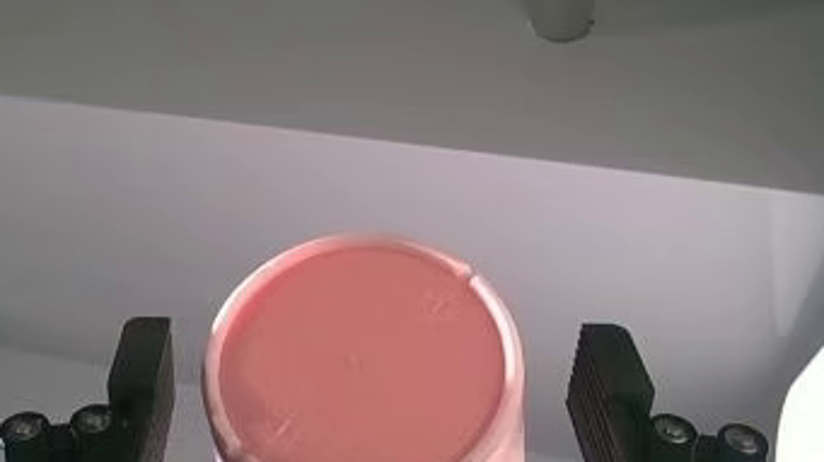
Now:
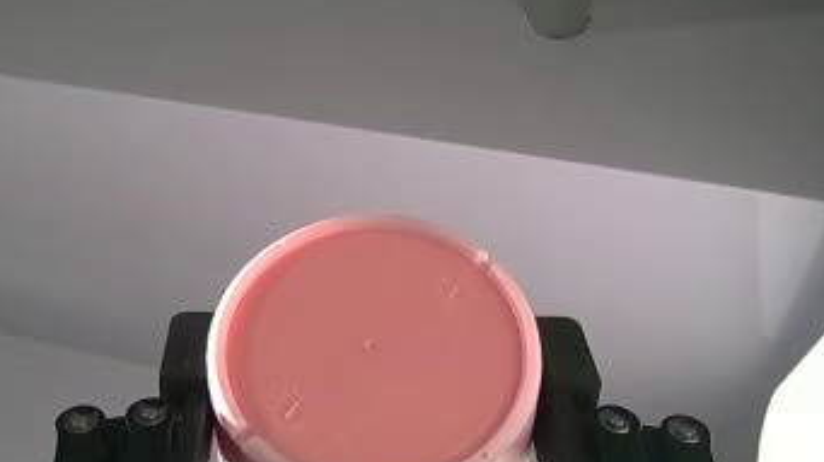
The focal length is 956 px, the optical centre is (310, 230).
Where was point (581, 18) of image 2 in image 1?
[584, 20]
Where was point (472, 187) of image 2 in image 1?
[479, 193]
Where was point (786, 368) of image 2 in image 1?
[801, 365]
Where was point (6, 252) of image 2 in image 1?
[20, 270]
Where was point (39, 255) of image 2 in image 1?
[54, 271]
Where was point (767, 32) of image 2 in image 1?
[771, 29]
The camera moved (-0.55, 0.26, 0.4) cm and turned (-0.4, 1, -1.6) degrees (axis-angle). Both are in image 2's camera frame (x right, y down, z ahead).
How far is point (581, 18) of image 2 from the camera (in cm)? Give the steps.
In image 1: (584, 20)
Lens distortion: small
With the camera's turn undone = (584, 20) rotated by (0.4, -1, 1.6) degrees = (572, 22)
Disparity in x = 572 − 581 = -9 px, too small to triangulate
Depth ≈ 74.1 cm
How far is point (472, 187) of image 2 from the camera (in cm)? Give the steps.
In image 1: (479, 193)
Lens distortion: small
With the camera's turn undone = (479, 193) rotated by (0.4, -1, 1.6) degrees = (463, 191)
Disparity in x = 463 − 472 = -9 px, too small to triangulate
Depth ≈ 72.5 cm
